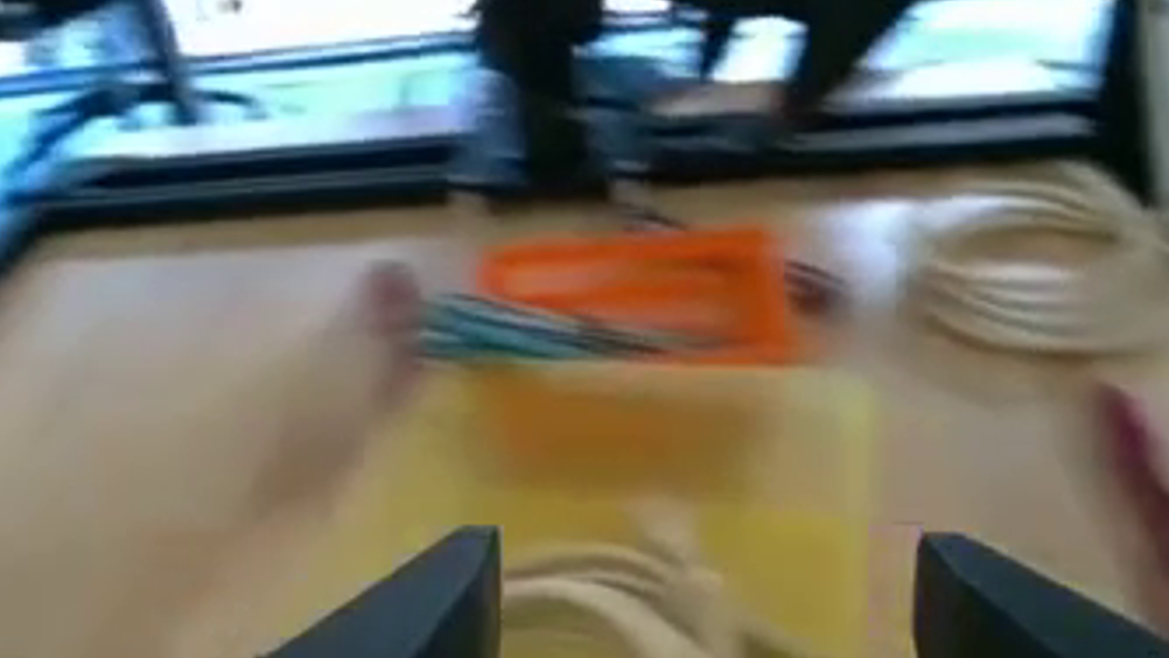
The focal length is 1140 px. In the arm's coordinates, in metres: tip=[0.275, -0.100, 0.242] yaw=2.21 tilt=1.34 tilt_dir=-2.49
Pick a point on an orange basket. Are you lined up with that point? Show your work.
Orange basket: pixel (677, 281)
Going straight down, the gripper lands: below the image
Offset right in the image ≈ 0.013 m
Offset up in the image ≈ 0.409 m
Image right, in the arm's axes = (cos(yaw), sin(yaw)) = (cos(2.21), sin(2.21)) = (-0.597, 0.803)
Image up, in the arm's axes = (-sin(yaw), cos(yaw)) = (-0.803, -0.597)
Move = offset right * image right + offset up * image up = 0.013 * (-0.597, 0.803) + 0.409 * (-0.803, -0.597) = (-0.336, -0.234) m
New position = tip + move = (0.275, -0.100) + (-0.336, -0.234) = (-0.061, -0.334) m
Distance to move = sqrt((-0.336)^2 + (-0.234)^2) = 0.409 m
Lined up (within 0.02 m)? 0.409 >= 0.02, so no
